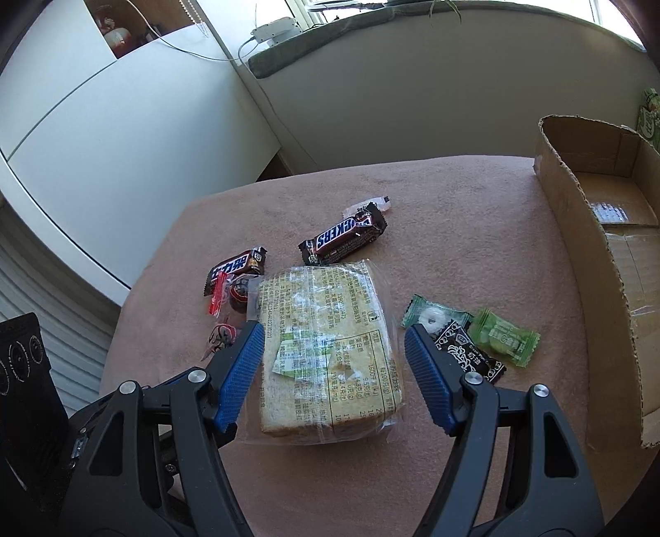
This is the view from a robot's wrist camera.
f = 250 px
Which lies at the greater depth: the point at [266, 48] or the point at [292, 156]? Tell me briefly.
The point at [292, 156] is the farther one.

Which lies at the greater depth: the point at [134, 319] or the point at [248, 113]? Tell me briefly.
The point at [248, 113] is the farther one.

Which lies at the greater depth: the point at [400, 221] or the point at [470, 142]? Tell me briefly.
The point at [470, 142] is the farther one.

